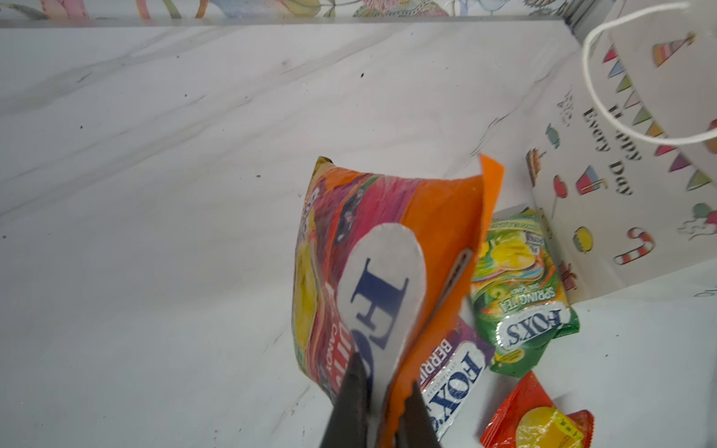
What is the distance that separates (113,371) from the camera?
0.287 meters

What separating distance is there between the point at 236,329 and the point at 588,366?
0.391 meters

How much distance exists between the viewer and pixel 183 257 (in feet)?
1.069

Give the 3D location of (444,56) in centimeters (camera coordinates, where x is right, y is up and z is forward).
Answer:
(14.8, 27.0, 49.0)

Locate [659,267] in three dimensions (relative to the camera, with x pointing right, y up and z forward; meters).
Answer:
(0.241, -0.032, 0.227)

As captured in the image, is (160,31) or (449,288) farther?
(160,31)

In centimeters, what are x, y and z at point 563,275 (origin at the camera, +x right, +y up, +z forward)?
(24.8, -5.7, 35.2)

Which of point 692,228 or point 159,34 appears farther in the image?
point 159,34

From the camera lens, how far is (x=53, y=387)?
0.278m

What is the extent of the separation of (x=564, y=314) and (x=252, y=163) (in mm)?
397

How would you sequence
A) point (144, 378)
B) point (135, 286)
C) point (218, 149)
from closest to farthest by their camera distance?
point (144, 378)
point (135, 286)
point (218, 149)

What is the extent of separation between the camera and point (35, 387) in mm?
277

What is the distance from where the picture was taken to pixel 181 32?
425 millimetres

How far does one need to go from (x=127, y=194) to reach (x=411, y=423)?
1.240 feet

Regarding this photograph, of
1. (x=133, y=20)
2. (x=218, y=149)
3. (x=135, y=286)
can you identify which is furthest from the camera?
(x=133, y=20)

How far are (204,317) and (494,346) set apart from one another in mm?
290

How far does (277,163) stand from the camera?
378 millimetres

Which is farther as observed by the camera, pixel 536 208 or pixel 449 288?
pixel 536 208

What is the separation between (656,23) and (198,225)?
428 millimetres

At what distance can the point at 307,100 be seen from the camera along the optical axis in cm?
41.7

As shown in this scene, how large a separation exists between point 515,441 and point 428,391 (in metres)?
0.100

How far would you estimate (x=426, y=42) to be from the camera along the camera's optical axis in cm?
49.7

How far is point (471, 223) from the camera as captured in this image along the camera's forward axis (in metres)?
0.071
